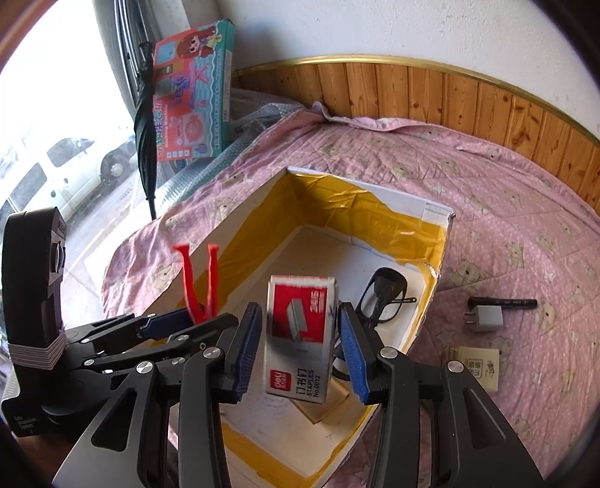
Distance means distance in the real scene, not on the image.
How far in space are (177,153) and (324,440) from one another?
2.689 feet

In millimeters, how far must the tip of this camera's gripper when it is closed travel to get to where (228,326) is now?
56

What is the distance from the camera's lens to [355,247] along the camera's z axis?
13.37 inches

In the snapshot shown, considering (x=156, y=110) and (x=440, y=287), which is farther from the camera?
(x=156, y=110)

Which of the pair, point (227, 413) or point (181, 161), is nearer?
point (227, 413)

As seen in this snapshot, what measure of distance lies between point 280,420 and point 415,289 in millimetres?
232

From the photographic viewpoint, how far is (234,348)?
0.08 meters

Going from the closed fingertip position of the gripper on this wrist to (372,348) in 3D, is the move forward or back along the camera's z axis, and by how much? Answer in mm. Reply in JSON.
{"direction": "back", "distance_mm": 48}

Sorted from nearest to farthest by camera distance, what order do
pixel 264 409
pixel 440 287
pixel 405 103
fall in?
pixel 264 409 → pixel 440 287 → pixel 405 103

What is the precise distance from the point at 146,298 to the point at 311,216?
1.097 ft

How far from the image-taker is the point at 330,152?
0.51m

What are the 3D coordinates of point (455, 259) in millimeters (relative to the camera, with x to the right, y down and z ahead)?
(236, 16, 287)

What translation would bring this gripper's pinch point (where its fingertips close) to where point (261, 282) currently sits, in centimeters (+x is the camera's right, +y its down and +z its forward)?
(-5.3, 1.3, 20.6)

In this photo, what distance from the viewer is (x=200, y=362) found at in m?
0.07

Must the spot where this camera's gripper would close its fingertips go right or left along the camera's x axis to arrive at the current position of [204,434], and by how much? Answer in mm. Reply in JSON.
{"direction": "left", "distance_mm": 25}

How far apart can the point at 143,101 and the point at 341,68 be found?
60.2 centimetres

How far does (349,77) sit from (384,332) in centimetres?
64.1

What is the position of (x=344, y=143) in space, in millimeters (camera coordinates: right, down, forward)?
(118, -265, 533)

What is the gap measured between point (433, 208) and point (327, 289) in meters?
0.17

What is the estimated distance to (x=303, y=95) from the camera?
644 millimetres

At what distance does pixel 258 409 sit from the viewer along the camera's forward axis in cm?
21.9

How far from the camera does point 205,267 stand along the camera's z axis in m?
0.25

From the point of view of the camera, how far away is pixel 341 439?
0.18 meters

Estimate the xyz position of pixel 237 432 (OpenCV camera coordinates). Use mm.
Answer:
(-70, 213, 200)

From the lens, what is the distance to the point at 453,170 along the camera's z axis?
0.41 metres

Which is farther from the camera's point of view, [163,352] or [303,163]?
[303,163]

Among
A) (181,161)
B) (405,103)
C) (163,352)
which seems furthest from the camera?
(181,161)
